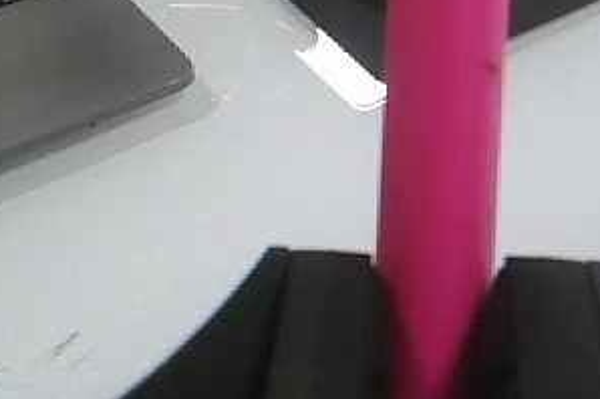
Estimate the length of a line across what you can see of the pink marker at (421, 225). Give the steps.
Real span ≈ 1.3 cm
Edges: (380, 223), (494, 229)
Span in pixels = √((494 − 380)² + (229 − 223)²) = 114 px
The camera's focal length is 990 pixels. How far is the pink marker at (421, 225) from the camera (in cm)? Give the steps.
Depth = focal length × real span / span in pixels = 990 × 1.3 / 114 = 11.3 cm
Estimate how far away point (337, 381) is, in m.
0.091
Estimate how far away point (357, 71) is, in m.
0.418
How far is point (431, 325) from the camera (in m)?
0.112
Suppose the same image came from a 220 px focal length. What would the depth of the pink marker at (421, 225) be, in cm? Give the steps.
Depth = focal length × real span / span in pixels = 220 × 1.3 / 114 = 2.5 cm
